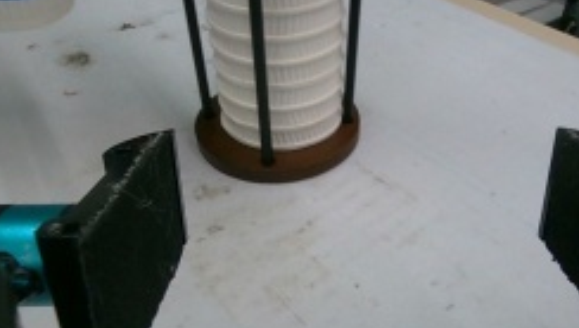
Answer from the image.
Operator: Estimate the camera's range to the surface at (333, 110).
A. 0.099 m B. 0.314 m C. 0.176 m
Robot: B
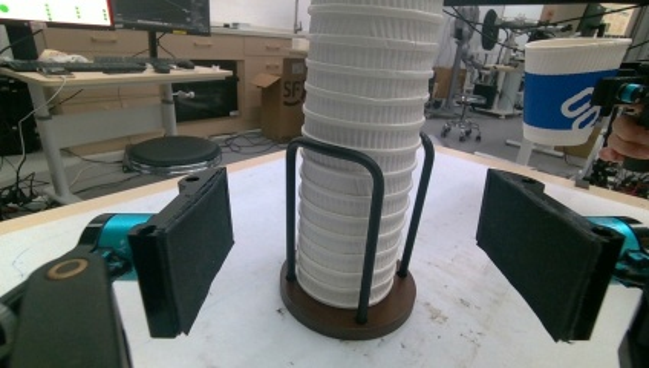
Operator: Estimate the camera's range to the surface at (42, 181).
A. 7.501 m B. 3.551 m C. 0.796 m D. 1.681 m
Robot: D
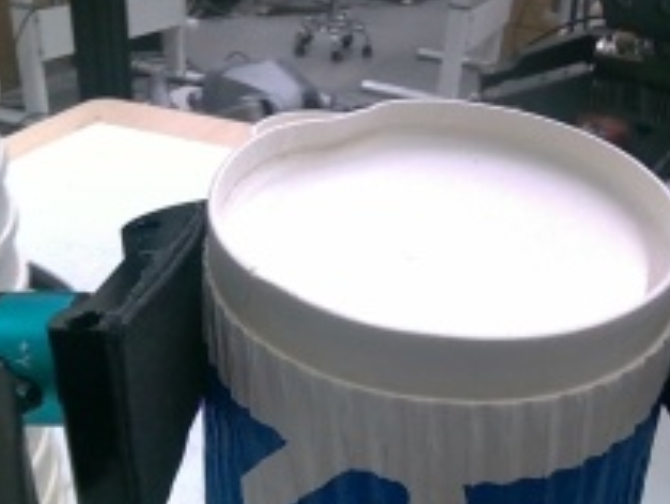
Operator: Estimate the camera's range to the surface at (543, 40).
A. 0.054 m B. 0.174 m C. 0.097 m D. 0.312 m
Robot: D
